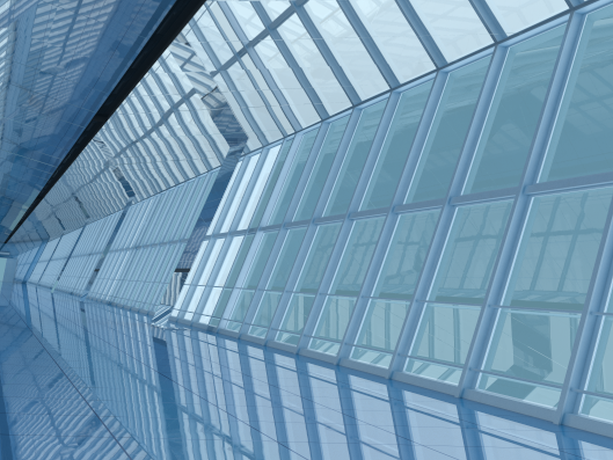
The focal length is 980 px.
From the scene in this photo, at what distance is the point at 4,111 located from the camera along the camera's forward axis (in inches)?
777

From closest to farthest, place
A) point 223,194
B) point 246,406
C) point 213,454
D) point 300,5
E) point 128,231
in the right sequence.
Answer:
point 213,454, point 246,406, point 300,5, point 223,194, point 128,231

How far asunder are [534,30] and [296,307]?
2230 centimetres

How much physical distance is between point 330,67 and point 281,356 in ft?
14.6

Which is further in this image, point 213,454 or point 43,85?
point 43,85

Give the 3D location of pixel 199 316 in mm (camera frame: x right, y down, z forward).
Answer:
(-2277, 1763, 22788)

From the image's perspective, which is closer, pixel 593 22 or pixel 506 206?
pixel 506 206

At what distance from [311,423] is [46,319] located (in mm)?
15905

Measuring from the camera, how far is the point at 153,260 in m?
36.0

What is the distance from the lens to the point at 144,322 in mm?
24913

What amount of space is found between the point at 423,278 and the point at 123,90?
18.8ft

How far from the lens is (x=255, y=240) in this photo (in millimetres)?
22660

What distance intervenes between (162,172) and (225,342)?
43.3 ft

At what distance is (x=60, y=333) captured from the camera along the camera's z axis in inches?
694

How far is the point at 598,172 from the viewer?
40.0m

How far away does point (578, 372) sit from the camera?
9065 millimetres

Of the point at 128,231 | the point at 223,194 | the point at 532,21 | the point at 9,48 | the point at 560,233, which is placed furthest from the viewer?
the point at 128,231

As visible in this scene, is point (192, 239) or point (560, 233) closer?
point (192, 239)

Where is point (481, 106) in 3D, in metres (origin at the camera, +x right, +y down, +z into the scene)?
(2.39, -1.65, 13.33)

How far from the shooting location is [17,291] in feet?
178

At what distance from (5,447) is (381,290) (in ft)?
90.0

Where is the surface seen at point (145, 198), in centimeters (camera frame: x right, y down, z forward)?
(-651, -139, 4156)

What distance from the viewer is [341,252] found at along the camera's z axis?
16.9 meters
